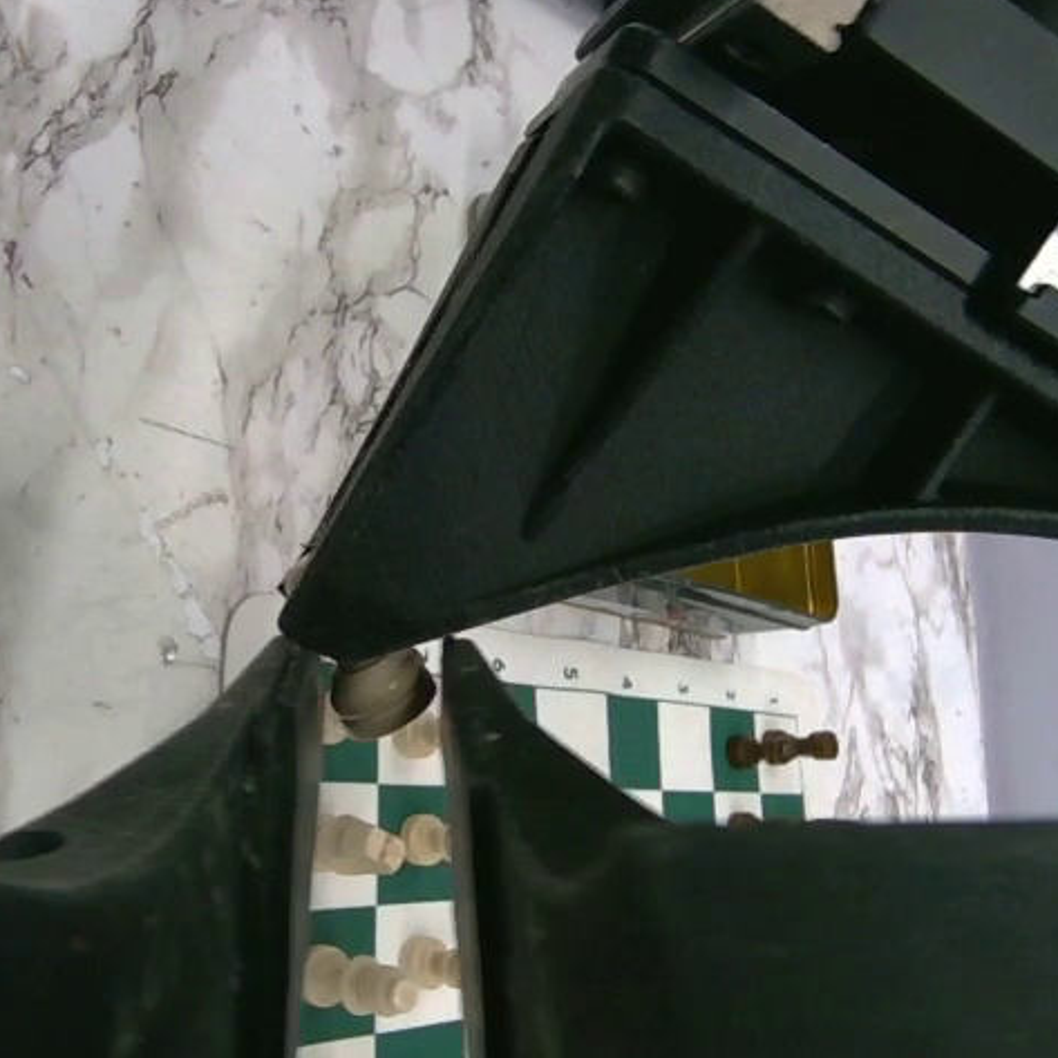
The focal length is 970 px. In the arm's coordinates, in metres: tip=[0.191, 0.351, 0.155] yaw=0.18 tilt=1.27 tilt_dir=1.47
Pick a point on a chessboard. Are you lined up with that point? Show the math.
Chessboard: pixel (647, 712)
Going straight down, the gripper lands at: (39, 726)
Offset right in the picture ≈ 0.250 m
Offset up in the picture ≈ 0.018 m
Picture right, in the arm's axes = (cos(yaw), sin(yaw)) = (cos(0.18), sin(0.18)) = (0.984, 0.179)
Picture up, in the arm's axes = (-sin(yaw), cos(yaw)) = (-0.179, 0.984)
Move = offset right × picture right + offset up × picture up = 0.250 × (0.984, 0.179) + 0.018 × (-0.179, 0.984) = (0.243, 0.062) m
New position = tip + move = (0.191, 0.351) + (0.243, 0.062) = (0.434, 0.413) m
Length of the move = √(0.243² + 0.062²) = 0.251 m
Lined up (within 0.02 m)? 0.251 ≥ 0.02, so no
